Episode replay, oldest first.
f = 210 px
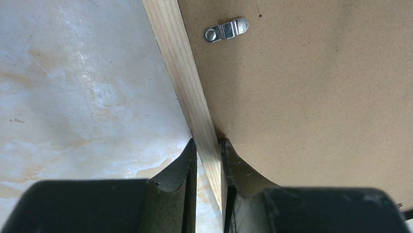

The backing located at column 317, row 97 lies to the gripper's right.
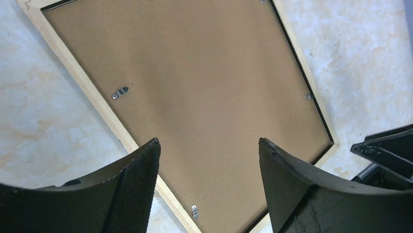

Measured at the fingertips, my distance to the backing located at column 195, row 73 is 7.4 in.
